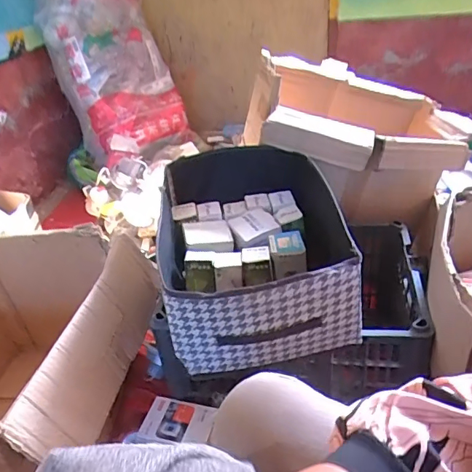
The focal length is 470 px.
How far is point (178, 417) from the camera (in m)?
0.896
